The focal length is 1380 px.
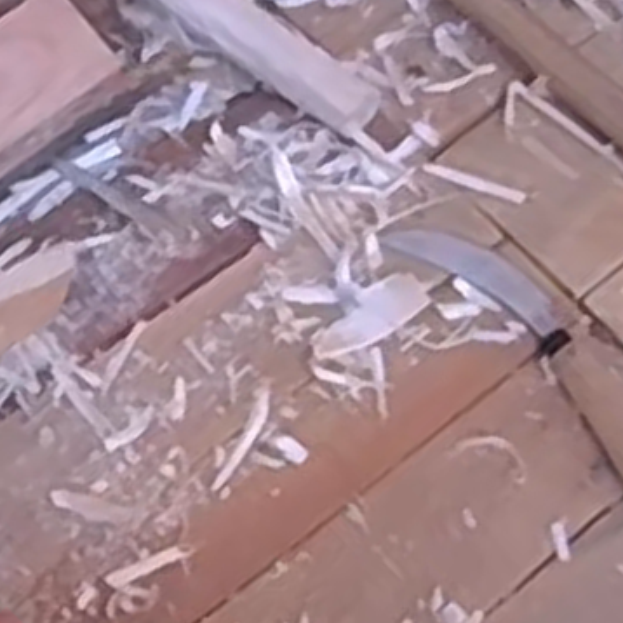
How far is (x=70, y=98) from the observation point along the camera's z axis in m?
0.738

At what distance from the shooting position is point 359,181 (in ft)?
2.501

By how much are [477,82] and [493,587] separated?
0.304m

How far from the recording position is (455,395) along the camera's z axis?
28.11 inches

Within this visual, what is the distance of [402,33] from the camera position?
0.824m

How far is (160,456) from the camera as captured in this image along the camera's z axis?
69.3 centimetres

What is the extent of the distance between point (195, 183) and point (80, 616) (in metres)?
0.245

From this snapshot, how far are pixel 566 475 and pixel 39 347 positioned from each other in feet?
0.910

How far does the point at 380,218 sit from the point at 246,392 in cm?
12.4

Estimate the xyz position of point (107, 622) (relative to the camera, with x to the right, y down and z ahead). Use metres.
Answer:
(-0.096, 0.146, 0.655)

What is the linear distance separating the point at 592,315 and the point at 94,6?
33.7 cm

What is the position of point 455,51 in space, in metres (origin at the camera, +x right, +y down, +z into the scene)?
(0.086, -0.156, 0.818)

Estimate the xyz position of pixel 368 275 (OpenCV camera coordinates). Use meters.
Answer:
(0.030, -0.019, 0.738)

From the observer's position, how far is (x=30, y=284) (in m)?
0.671

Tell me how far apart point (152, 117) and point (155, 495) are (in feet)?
0.753

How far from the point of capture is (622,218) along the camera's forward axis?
0.760 meters

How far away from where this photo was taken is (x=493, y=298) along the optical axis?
2.416ft

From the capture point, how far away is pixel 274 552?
2.217 ft
